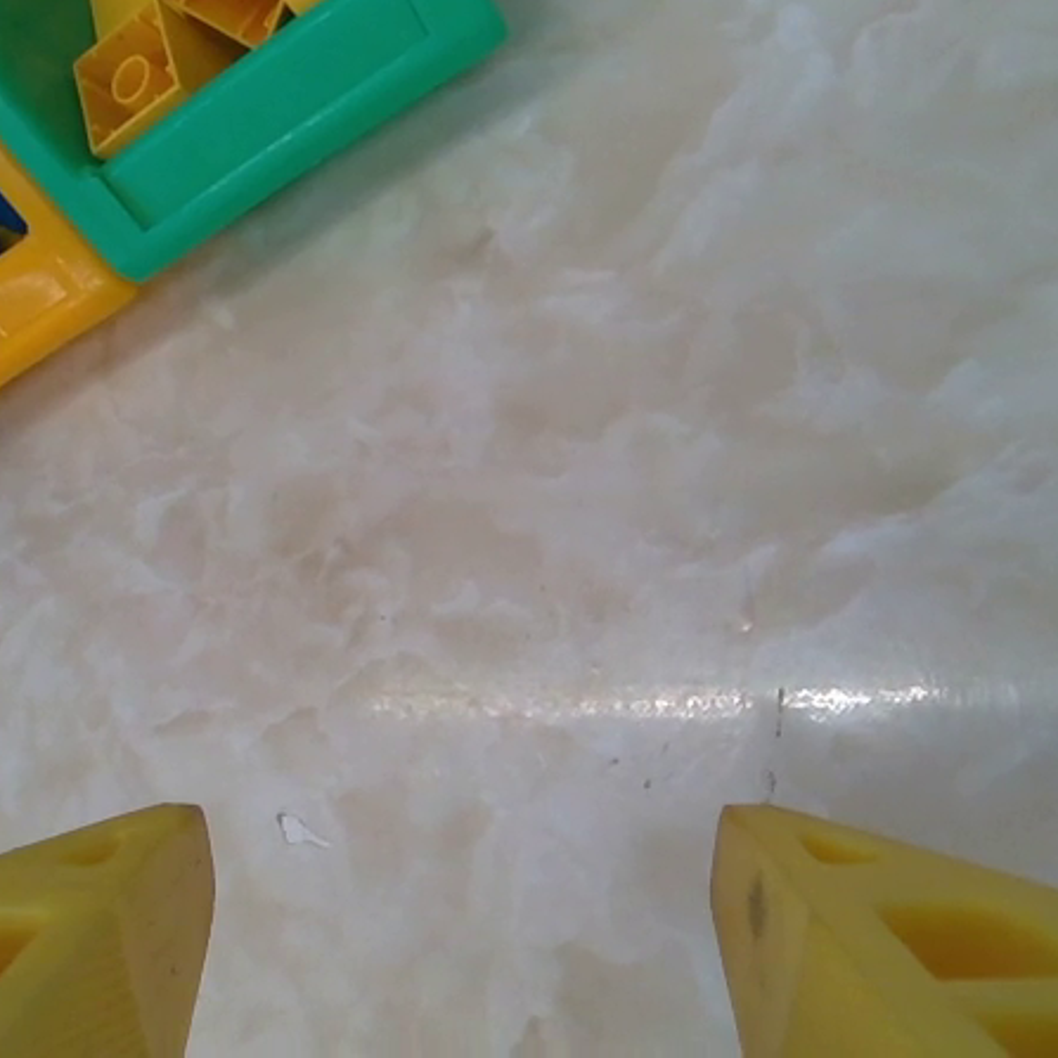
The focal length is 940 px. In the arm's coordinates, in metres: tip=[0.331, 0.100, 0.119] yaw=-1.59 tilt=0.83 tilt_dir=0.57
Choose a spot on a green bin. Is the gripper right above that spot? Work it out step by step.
Green bin: at (339, 100)
Where the gripper would land: (741, 772)
Offset right in the image ≈ -0.075 m
Offset up in the image ≈ 0.154 m
Image right, in the arm's axes = (cos(yaw), sin(yaw)) = (cos(-1.59), sin(-1.59)) = (-0.019, -1.000)
Image up, in the arm's axes = (-sin(yaw), cos(yaw)) = (1.000, -0.019)
Move = offset right × image right + offset up × image up = -0.075 × (-0.019, -1.000) + 0.154 × (1.000, -0.019) = (0.155, 0.072) m
New position = tip + move = (0.331, 0.100) + (0.155, 0.072) = (0.486, 0.172) m
Distance to move = √(0.155² + 0.072²) = 0.171 m
Lined up (within 0.02 m)? 0.171 ≥ 0.02, so no
